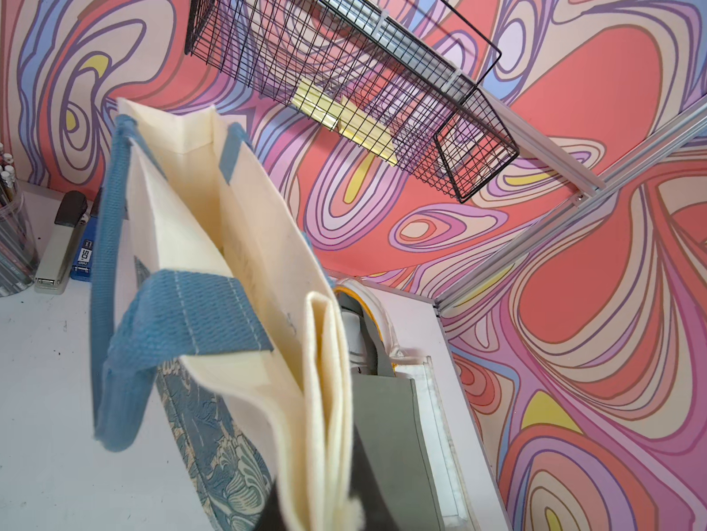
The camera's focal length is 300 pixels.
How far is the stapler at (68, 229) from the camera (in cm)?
43.2
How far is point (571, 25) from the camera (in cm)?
43.4
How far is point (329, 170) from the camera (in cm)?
58.0
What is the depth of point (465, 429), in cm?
67.1
